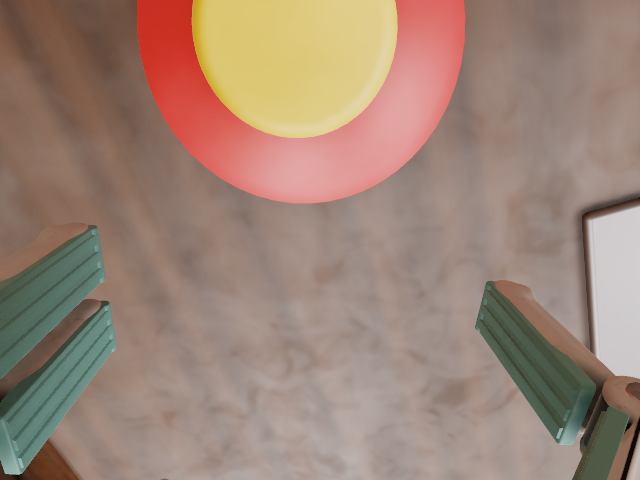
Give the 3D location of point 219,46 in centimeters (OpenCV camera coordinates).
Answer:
(-2.1, -4.0, 8.4)

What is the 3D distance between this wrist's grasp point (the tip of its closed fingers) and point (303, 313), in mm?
140

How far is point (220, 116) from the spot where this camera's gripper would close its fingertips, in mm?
66

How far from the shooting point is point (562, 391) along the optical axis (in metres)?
0.092

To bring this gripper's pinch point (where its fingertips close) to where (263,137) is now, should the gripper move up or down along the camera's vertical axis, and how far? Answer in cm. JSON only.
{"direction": "up", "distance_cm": 5.3}

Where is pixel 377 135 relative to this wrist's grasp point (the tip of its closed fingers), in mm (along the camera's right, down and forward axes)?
(27, -55, 8)

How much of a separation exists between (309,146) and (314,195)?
20 millimetres

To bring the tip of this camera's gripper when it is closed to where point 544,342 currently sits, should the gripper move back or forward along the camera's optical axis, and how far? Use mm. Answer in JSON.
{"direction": "back", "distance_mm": 31}

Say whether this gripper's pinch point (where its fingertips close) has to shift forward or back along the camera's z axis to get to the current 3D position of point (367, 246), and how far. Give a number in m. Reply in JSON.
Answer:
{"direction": "forward", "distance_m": 0.119}

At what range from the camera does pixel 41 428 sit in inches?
3.88

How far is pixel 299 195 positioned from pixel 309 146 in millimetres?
20

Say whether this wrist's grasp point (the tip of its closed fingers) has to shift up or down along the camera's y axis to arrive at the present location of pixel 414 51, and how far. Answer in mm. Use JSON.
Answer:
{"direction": "up", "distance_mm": 79}

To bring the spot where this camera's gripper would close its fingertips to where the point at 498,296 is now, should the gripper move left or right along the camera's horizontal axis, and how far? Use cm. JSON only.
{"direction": "right", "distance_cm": 6.1}

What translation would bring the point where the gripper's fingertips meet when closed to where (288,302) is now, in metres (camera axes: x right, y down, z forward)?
(-0.014, 0.023, 0.134)

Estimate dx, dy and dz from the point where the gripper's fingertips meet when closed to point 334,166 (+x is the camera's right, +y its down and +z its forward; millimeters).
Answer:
(12, -45, 12)

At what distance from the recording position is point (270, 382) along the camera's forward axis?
0.952 feet

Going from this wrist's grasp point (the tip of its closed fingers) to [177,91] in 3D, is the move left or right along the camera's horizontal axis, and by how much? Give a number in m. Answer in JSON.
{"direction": "left", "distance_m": 0.040}

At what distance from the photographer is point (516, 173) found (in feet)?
0.767

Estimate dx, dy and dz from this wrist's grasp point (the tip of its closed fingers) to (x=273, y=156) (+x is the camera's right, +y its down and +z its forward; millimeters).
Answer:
(-9, -48, 10)

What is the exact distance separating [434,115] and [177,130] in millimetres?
91
